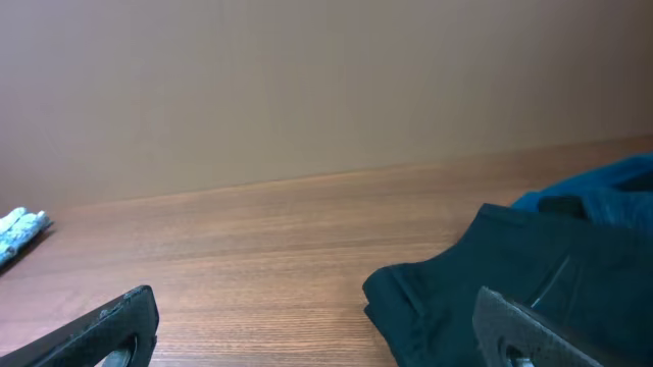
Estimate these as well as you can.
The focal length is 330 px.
<question>Estimate how far pixel x=488, y=263 lies from pixel x=265, y=352 in the physical scene.</question>
<answer>23.3 centimetres</answer>
<question>Pixel x=421, y=208 is how far from the camera?</question>
<answer>47.7 centimetres</answer>
<question>What depth would a depth sensor at the camera report for pixel x=488, y=263?</question>
<answer>32.9 centimetres</answer>
<question>Calculate the distance from pixel x=421, y=208 to pixel x=443, y=41.</question>
<answer>26.1 centimetres</answer>
<question>What's the camera depth reading for pixel x=568, y=348?</question>
<answer>6.1 centimetres</answer>
<question>Of pixel x=443, y=41 and pixel x=231, y=117, which lies nearer to the camera?</question>
<answer>pixel x=443, y=41</answer>
<question>Pixel x=265, y=352: more than 70 centimetres from the lens or not?</question>
<answer>no</answer>
<question>What distance separates pixel x=121, y=348 from the camera?</question>
<answer>7.9 centimetres</answer>
